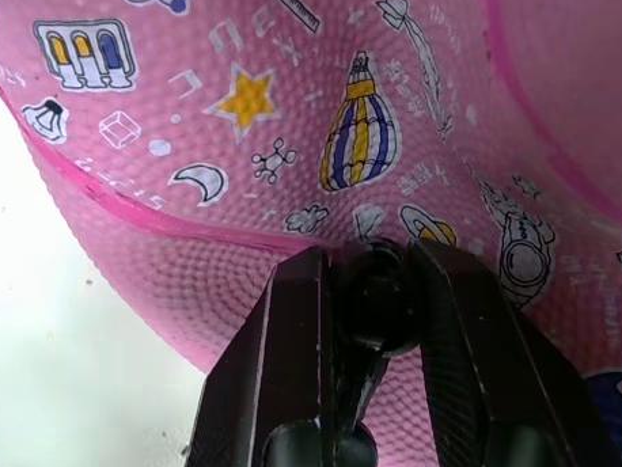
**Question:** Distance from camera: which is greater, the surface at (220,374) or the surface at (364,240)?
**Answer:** the surface at (364,240)

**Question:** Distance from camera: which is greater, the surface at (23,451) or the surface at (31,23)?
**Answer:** the surface at (23,451)

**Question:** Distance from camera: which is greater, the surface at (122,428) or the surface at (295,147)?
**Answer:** the surface at (122,428)

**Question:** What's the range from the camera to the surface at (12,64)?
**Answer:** roughly 68 mm

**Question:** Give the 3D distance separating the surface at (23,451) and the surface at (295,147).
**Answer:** roughly 100 mm

